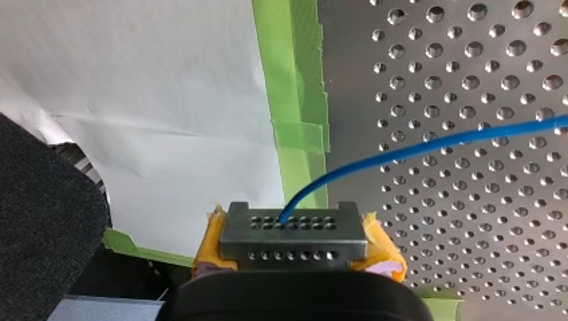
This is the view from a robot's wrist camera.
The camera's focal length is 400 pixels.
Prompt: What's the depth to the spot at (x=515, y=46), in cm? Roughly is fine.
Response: 21 centimetres

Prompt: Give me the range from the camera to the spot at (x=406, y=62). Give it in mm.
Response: 236 millimetres

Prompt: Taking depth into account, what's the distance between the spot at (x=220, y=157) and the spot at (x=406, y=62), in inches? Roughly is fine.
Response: 7 inches

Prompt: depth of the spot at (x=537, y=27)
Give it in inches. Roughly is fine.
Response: 8 inches

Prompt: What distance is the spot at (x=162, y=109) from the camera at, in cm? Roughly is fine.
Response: 35 centimetres

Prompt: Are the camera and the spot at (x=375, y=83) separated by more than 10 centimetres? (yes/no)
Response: yes

